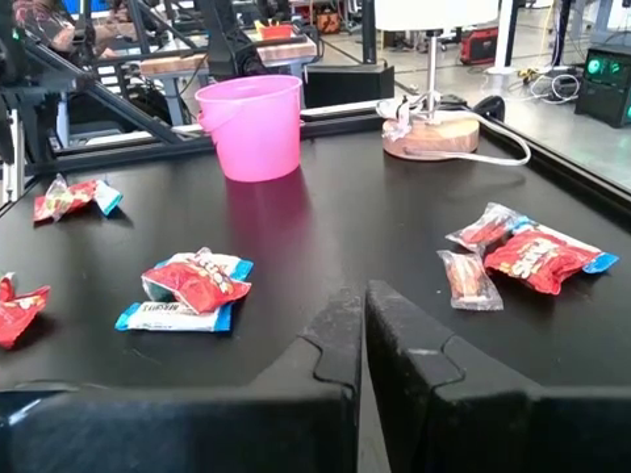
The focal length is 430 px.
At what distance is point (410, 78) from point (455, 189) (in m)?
3.915

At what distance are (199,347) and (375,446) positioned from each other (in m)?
0.150

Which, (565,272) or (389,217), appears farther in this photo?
(389,217)

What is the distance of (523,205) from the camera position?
1.501ft

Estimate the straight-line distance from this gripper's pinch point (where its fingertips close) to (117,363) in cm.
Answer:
27.0

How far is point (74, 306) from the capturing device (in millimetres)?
380

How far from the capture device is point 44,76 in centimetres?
46.2

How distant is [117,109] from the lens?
69.2 centimetres

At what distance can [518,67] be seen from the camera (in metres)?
3.915

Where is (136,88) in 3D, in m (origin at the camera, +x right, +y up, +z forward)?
(-0.828, 0.683, 1.959)

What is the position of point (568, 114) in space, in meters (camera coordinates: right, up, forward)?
(1.914, 0.919, 3.190)

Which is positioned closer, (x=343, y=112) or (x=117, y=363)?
(x=117, y=363)

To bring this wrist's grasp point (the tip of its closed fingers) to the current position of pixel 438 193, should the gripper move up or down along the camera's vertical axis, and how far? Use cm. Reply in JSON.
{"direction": "up", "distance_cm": 6.8}

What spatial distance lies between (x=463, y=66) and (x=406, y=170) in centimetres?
465.2

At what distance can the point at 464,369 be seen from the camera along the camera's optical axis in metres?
0.063

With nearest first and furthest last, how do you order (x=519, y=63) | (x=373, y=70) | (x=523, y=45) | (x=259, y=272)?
(x=259, y=272) < (x=373, y=70) < (x=519, y=63) < (x=523, y=45)

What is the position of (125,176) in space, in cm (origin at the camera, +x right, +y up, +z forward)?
(-29.3, 9.2, 65.7)

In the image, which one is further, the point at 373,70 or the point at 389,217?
the point at 373,70

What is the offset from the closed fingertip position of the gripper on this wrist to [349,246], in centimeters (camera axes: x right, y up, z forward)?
(2.2, 0.8, 31.2)

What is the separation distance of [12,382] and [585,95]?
12.198 ft

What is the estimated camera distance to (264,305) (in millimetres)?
357

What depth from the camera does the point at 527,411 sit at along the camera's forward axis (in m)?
0.037

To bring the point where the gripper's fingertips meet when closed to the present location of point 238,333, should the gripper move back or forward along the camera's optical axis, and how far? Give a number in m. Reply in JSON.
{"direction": "forward", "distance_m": 0.221}

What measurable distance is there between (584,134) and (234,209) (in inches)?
120.09

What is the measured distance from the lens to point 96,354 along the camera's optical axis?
32.5 cm

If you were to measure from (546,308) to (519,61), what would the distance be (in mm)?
4505

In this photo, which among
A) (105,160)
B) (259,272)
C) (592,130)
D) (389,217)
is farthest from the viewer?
(592,130)
